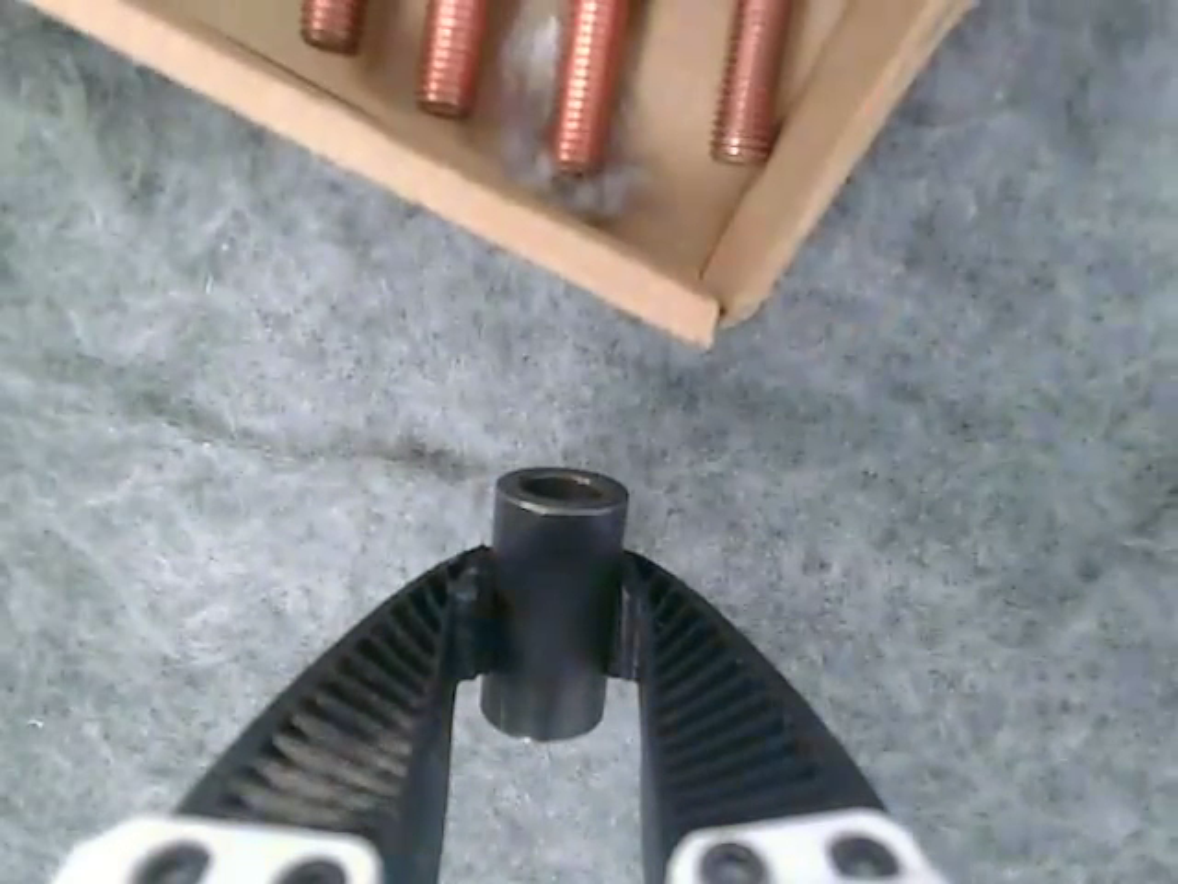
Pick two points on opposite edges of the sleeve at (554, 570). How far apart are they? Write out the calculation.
True span ≈ 4.0 cm
Endpoints: (554, 468), (554, 739)
Span in the image = 739 − 468 = 271 px
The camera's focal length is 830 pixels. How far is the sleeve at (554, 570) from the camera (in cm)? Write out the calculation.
Distance from the camera = focal length × true span / span in the image = 830 × 4.0 / 271 = 12.3 cm
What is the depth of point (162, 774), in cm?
16.4
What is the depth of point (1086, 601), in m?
0.155
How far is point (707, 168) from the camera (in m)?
0.143
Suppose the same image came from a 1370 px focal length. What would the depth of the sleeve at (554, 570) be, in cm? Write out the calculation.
Distance from the camera = focal length × true span / span in the image = 1370 × 4.0 / 271 = 20.2 cm
